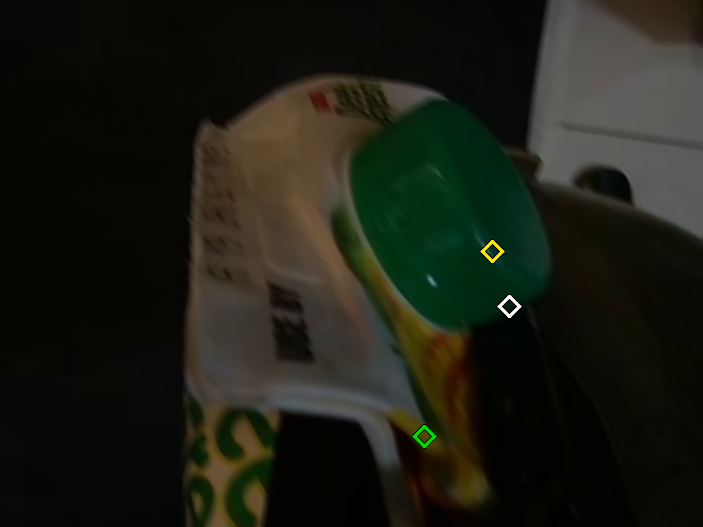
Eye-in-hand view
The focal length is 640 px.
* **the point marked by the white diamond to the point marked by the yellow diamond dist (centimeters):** 0.8
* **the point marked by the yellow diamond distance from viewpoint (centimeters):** 6.8
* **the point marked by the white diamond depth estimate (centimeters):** 7.2
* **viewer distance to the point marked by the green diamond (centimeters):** 6.8
